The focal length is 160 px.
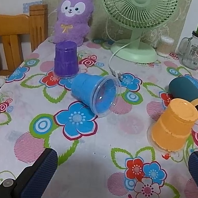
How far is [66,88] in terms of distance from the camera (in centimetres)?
36.2

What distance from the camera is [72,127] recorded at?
11.00 inches

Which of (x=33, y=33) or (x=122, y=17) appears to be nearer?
(x=122, y=17)

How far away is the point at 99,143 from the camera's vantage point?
0.848 ft

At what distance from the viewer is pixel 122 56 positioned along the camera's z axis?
50.3cm

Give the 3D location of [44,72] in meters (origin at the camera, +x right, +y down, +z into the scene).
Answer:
(-0.150, -0.072, 0.409)

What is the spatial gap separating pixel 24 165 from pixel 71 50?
0.26 meters

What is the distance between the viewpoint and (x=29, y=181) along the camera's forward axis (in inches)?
2.92

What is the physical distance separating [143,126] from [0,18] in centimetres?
70.8

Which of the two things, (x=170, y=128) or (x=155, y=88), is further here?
(x=155, y=88)

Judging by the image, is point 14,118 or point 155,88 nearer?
point 14,118

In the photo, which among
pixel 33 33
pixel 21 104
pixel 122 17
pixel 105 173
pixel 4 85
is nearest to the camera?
pixel 105 173

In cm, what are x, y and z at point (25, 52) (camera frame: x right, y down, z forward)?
(-36.2, -22.2, 67.7)

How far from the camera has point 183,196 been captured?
18.4 centimetres

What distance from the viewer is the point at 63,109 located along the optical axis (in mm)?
311

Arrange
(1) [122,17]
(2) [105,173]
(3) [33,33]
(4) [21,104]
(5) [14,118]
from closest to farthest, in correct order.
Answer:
(2) [105,173], (5) [14,118], (4) [21,104], (1) [122,17], (3) [33,33]

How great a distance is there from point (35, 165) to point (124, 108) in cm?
25.6

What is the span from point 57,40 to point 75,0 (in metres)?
0.16

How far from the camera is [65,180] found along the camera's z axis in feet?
0.67

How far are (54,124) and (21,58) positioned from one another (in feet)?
1.80

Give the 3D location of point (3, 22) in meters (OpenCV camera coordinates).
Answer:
(-0.431, -0.334, 0.542)

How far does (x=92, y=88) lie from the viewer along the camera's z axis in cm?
26.9

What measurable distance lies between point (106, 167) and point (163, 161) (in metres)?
0.10
